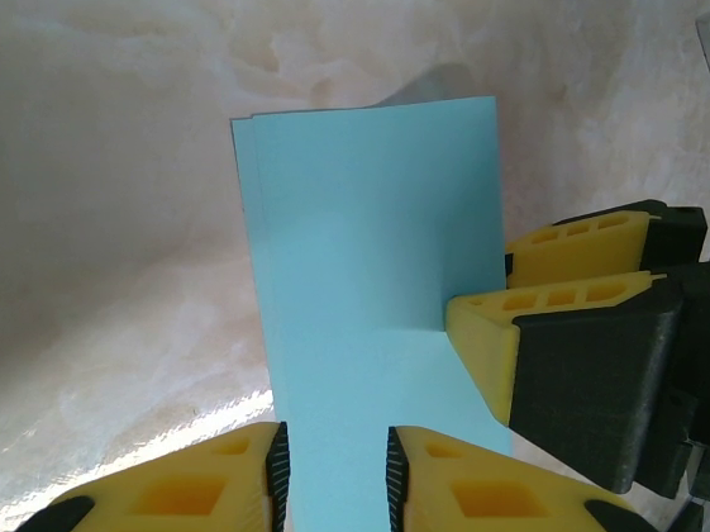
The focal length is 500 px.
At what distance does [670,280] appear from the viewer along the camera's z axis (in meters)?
0.132

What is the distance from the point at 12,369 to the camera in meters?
0.102

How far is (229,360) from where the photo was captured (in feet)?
0.444

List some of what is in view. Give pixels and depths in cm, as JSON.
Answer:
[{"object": "paper", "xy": [368, 250], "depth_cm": 15.9}]

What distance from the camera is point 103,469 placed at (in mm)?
117

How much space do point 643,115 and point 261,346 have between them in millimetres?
264

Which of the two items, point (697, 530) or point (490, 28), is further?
point (697, 530)

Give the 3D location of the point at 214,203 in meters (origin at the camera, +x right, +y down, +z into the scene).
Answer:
(-0.036, -0.016, 0.126)

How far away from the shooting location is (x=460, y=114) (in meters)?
0.169

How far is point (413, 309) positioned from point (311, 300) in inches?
1.52

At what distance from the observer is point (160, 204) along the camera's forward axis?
117mm

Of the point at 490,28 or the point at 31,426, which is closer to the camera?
the point at 31,426

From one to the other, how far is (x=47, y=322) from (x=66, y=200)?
0.088 ft

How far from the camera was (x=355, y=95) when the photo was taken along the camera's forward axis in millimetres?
151

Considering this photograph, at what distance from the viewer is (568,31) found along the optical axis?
224mm

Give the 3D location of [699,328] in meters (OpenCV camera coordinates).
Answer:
(0.083, 0.015, 0.122)

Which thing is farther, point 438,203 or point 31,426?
point 438,203

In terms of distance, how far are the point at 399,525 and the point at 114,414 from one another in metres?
0.073
